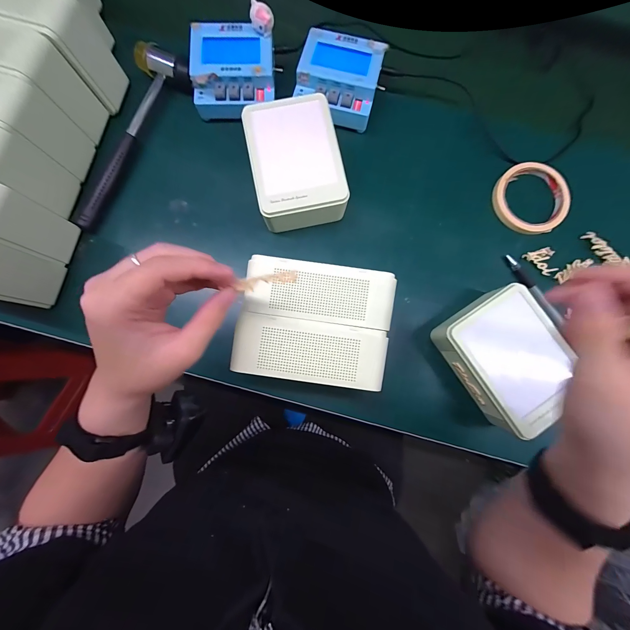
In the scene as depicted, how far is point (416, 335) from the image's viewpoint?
0.356 metres

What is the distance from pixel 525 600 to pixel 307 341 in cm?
27.6

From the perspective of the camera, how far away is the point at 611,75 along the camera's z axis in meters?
0.419

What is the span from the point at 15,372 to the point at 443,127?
1.031m

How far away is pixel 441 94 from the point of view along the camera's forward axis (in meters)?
0.388

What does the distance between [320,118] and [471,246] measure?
0.807ft

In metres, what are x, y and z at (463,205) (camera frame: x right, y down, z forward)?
(0.197, -0.146, 0.373)

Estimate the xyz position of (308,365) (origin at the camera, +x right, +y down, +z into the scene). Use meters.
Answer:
(-0.006, 0.045, 0.253)

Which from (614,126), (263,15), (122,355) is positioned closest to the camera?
(122,355)

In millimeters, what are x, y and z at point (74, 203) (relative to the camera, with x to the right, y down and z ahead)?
(-315, -146, 367)

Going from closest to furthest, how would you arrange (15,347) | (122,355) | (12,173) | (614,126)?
(122,355), (12,173), (614,126), (15,347)

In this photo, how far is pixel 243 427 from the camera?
18.35 inches

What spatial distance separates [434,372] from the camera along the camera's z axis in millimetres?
360

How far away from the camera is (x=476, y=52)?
42.9 centimetres

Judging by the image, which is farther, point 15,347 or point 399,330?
point 15,347

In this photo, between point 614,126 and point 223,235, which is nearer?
point 223,235

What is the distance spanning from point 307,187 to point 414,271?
170 millimetres

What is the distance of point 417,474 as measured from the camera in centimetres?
53.3

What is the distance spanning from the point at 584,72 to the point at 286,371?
0.619 metres

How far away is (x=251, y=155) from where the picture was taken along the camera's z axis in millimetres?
330

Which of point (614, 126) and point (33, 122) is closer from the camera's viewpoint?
point (33, 122)

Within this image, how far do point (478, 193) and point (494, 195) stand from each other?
20mm

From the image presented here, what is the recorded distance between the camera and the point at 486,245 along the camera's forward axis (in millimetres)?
364
